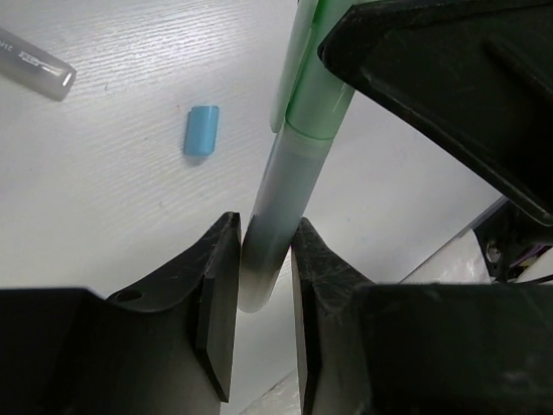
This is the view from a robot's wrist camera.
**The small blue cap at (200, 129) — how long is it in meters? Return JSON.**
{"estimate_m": 0.041}

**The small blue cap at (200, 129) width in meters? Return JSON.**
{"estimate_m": 0.024}

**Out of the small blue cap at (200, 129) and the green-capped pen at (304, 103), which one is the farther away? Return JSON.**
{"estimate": "small blue cap"}

